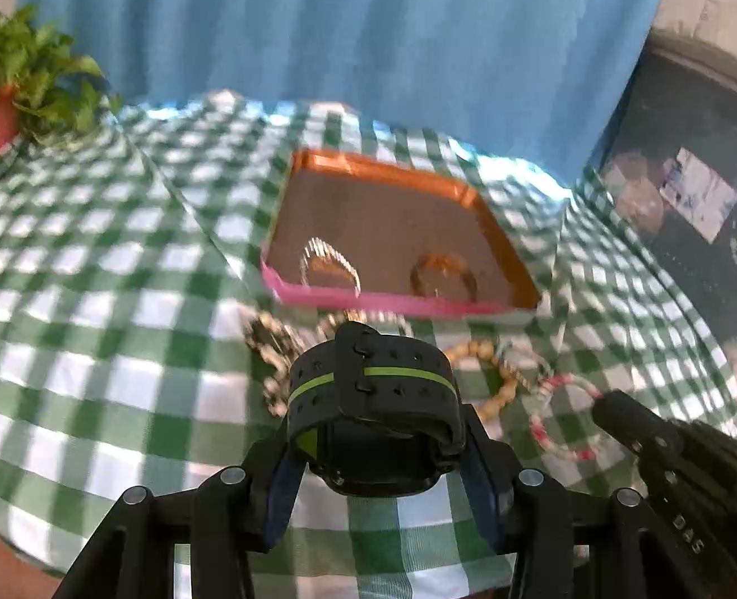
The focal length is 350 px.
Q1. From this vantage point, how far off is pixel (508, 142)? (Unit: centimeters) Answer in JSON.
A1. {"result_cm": 56.2}

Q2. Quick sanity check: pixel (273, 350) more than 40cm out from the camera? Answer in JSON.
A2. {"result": false}

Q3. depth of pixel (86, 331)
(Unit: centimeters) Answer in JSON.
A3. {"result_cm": 18.3}

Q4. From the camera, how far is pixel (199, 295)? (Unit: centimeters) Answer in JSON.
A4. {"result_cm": 22.6}

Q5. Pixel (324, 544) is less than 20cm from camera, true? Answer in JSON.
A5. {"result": true}

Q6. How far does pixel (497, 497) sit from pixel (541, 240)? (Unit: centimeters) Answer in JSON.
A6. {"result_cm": 42.8}

